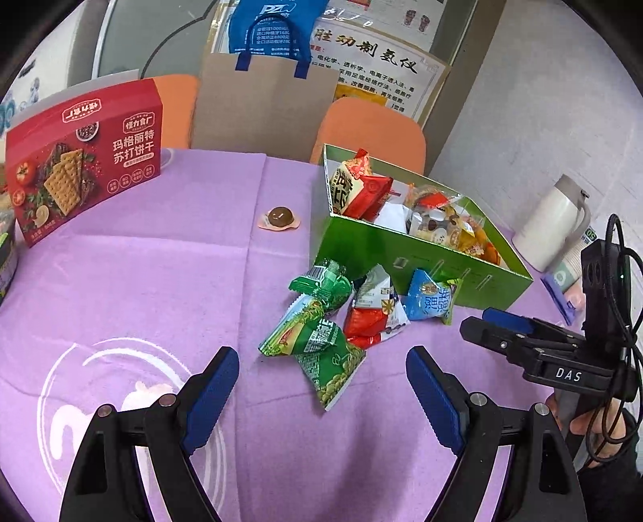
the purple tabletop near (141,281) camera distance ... 6.5 in
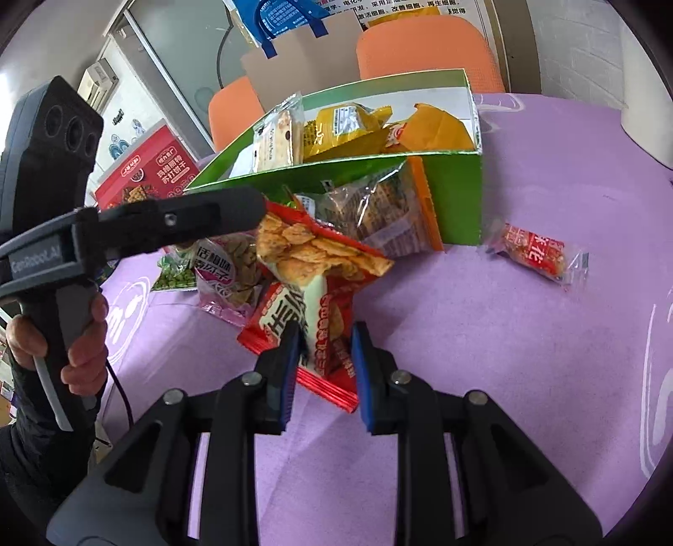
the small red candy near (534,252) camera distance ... 4.3 in
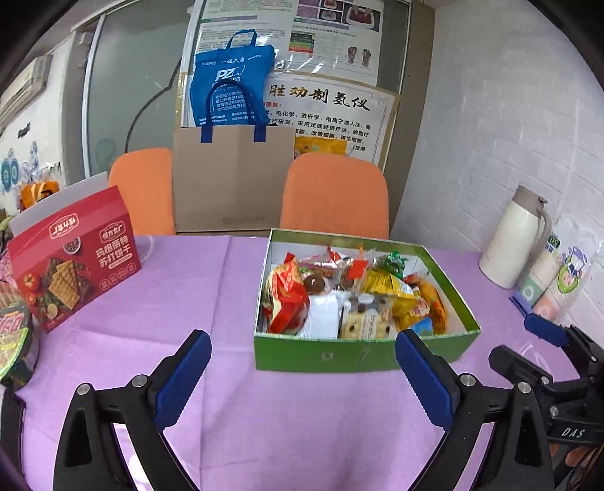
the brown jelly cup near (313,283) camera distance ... 11.0 in
